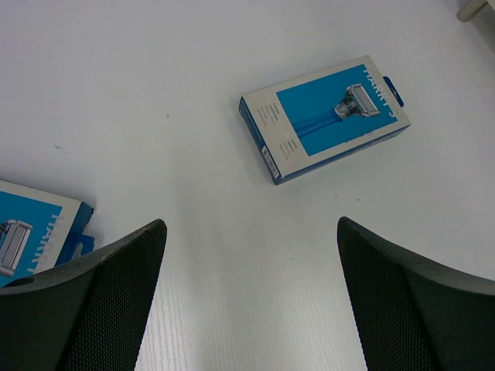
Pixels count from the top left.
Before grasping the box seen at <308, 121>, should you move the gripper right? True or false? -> true
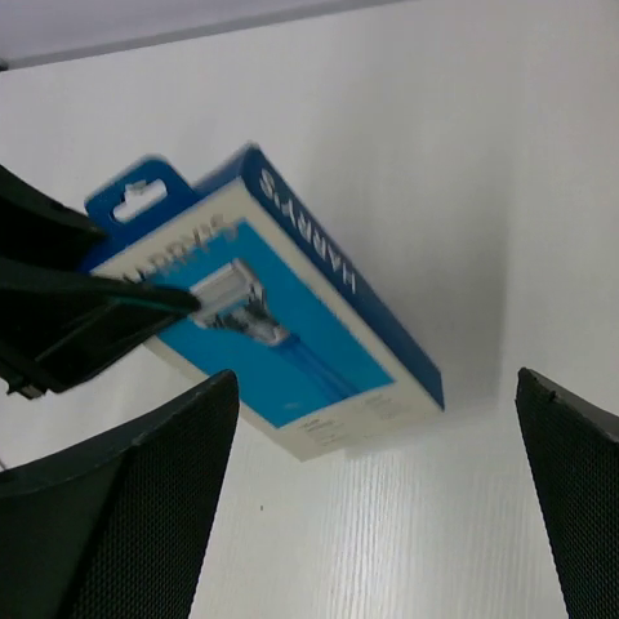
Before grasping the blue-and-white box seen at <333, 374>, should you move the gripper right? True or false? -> false
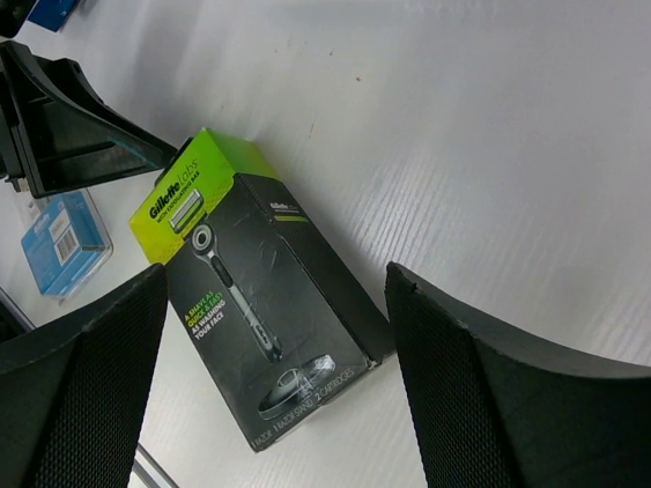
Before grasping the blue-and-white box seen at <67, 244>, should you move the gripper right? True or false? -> false
